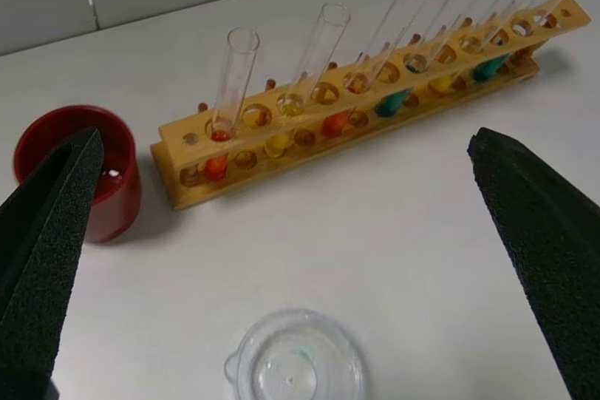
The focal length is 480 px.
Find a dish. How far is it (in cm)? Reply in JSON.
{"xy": [297, 373], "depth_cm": 35.9}
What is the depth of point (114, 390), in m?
0.346
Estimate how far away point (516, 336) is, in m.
0.387
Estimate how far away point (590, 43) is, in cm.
55.2
